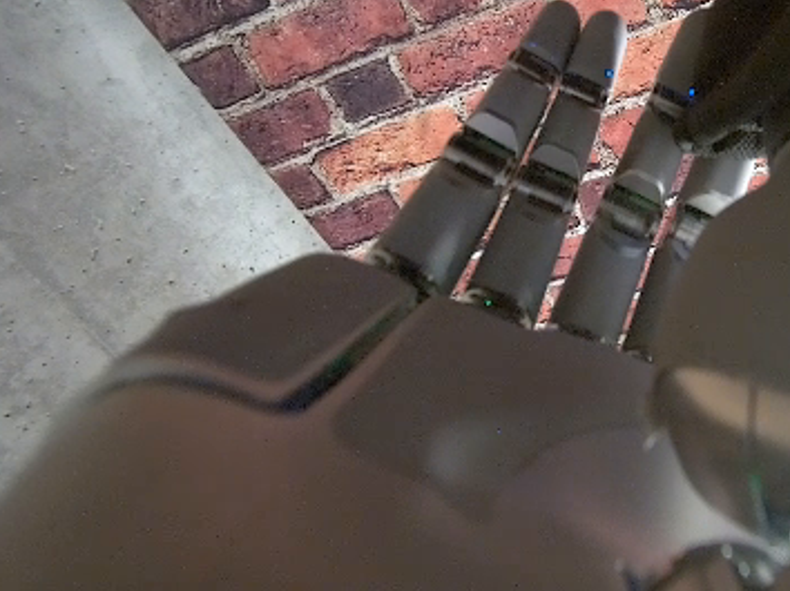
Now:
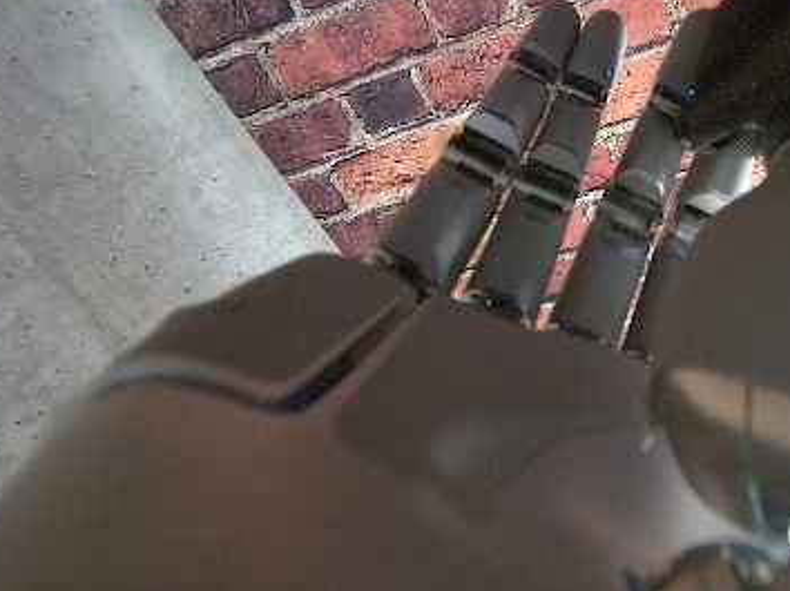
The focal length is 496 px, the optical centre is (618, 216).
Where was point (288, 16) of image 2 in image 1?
[263, 6]
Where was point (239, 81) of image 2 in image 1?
[216, 72]
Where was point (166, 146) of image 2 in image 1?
[144, 138]
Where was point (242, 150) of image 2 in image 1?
[220, 142]
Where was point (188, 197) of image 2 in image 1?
[168, 189]
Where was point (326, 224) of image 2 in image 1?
[310, 214]
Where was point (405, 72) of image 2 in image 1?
[383, 60]
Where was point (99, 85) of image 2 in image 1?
[71, 79]
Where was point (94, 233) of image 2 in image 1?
[75, 227]
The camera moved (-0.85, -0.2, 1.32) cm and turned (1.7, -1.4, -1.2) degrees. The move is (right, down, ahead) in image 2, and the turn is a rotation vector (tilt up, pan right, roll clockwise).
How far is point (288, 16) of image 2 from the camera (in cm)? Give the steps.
Match in image 1: (263, 6)
Lens distortion: small, but non-square pixels can throw off triangulation
Depth ≈ 53.4 cm
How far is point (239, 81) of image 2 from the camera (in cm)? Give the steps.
Match in image 1: (216, 72)
Lens distortion: small, but non-square pixels can throw off triangulation
Depth ≈ 56.8 cm
